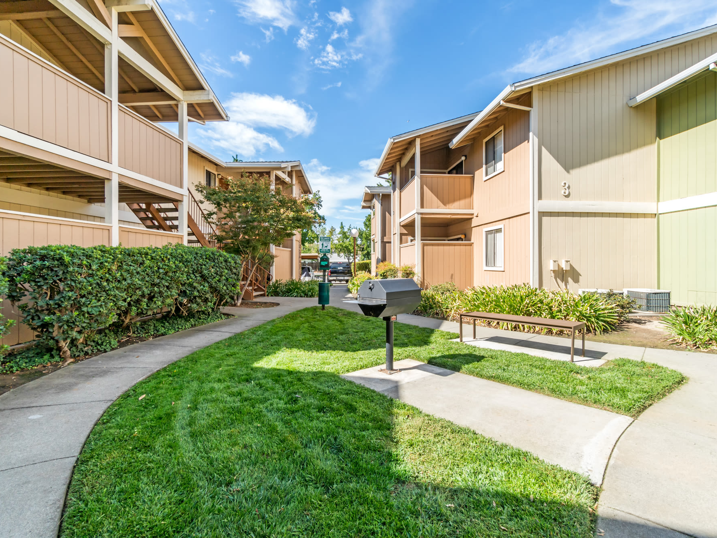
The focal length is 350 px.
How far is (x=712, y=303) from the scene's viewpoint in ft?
27.3

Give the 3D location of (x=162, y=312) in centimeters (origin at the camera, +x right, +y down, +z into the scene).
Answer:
(-424, 93, 752)

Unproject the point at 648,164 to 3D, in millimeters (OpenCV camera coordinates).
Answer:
(7966, -2860, 9566)

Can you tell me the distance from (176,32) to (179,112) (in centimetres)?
210

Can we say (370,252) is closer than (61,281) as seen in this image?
No

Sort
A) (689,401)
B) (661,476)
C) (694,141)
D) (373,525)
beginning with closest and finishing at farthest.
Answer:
(373,525) → (661,476) → (689,401) → (694,141)

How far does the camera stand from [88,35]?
774cm

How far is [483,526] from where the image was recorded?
1.98 metres

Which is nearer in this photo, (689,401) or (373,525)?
(373,525)

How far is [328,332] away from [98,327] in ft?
13.3

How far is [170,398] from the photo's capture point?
3.82 meters

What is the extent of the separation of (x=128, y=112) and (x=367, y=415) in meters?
8.32

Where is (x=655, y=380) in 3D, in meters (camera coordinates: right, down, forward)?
(3.67, 1.38, 4.29)

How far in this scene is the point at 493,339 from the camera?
22.2 ft

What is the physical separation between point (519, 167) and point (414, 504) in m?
9.62

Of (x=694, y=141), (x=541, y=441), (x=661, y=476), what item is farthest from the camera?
(x=694, y=141)

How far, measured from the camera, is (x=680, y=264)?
894 centimetres

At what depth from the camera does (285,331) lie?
7.54m

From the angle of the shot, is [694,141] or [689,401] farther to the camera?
[694,141]

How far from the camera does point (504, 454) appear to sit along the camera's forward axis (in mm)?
2686

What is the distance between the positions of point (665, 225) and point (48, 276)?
13354 millimetres

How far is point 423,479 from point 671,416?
2820mm

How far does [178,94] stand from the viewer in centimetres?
973
